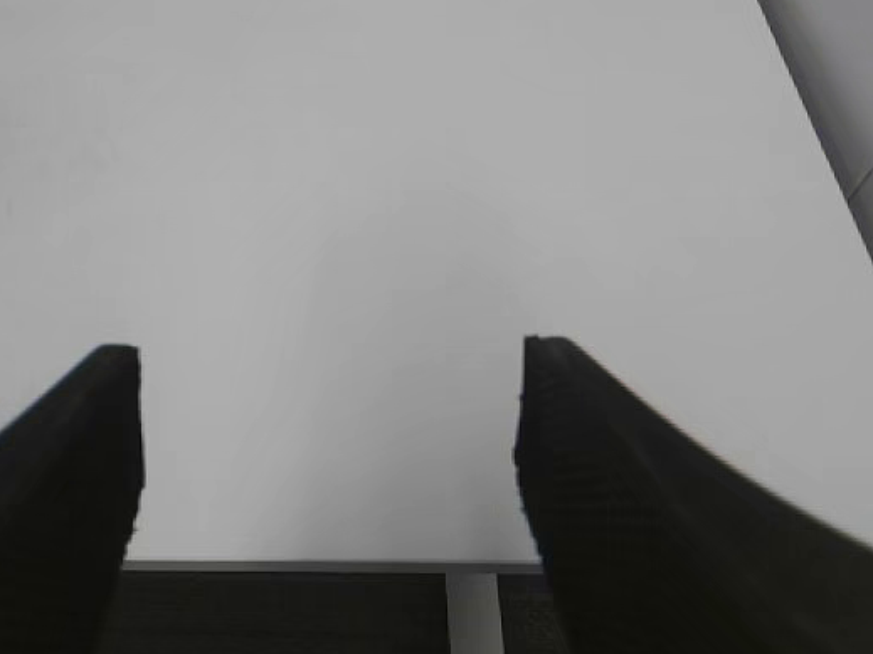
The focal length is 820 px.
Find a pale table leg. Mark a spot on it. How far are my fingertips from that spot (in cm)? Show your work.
Where the fingertips would meet: pixel (334, 404), depth ≈ 12.1 cm
Pale table leg: pixel (473, 614), depth ≈ 101.1 cm
Ahead = object depth - fingertip depth = 101.1 - 12.1 = 89.0 cm
Right of the fingertips ≈ 16.1 cm
Down from the fingertips ≈ 44.0 cm
Total distance = sqrt(ahead^2 + right^2 + down^2) = sqrt(89.0^2 + 16.1^2 + 44.0^2) = 100.6 cm
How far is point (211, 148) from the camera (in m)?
0.456
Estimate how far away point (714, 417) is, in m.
0.371
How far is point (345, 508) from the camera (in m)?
0.345
